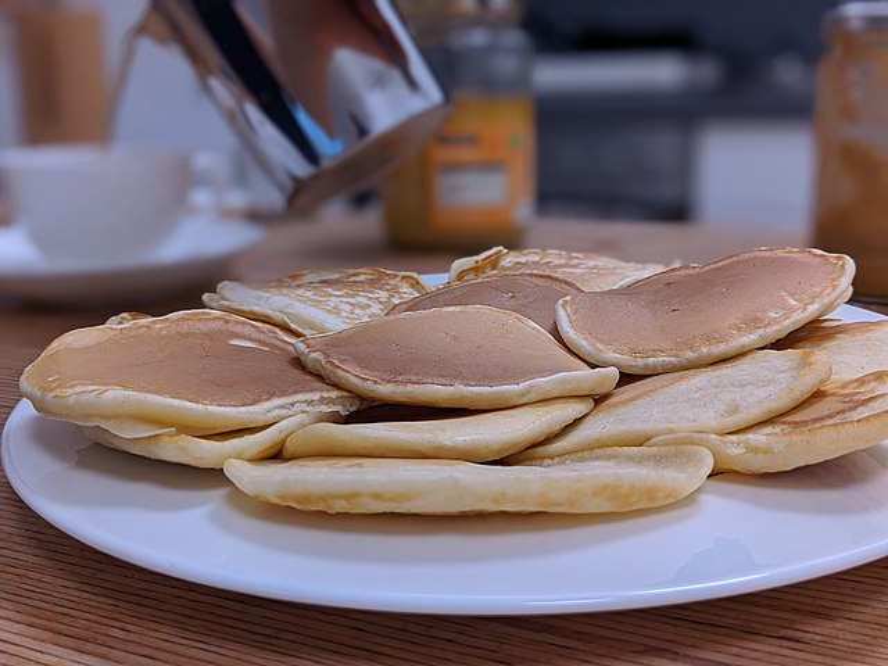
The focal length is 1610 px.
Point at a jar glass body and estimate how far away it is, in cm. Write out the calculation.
Pixel: (471, 144)
Endpoints: (448, 247), (501, 22)
Span in the image = √((501 - 448)² + (247 - 22)²) = 231 px
True span ≈ 11.0 cm
Depth = focal length × true span / span in the image = 1610 × 11.0 / 231 = 76.7 cm
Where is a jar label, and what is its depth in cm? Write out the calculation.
Pixel: (482, 165)
Endpoints: (462, 229), (502, 99)
Span in the image = √((502 - 462)² + (229 - 99)²) = 136 px
True span ≈ 6.5 cm
Depth = focal length × true span / span in the image = 1610 × 6.5 / 136 = 76.9 cm
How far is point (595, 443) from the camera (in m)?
0.46
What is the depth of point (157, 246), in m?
0.73
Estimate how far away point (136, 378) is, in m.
0.47
